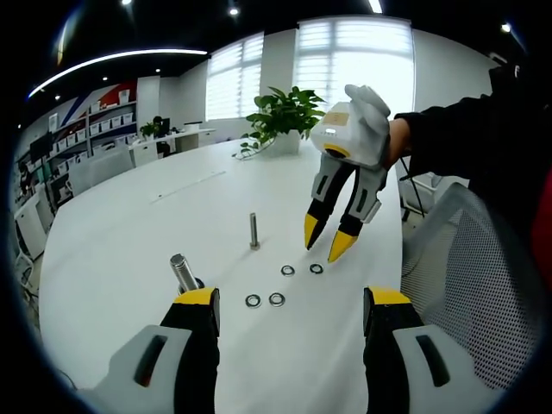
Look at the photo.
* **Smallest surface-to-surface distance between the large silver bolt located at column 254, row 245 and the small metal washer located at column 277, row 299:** 9.1 cm
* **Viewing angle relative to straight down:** 62 deg
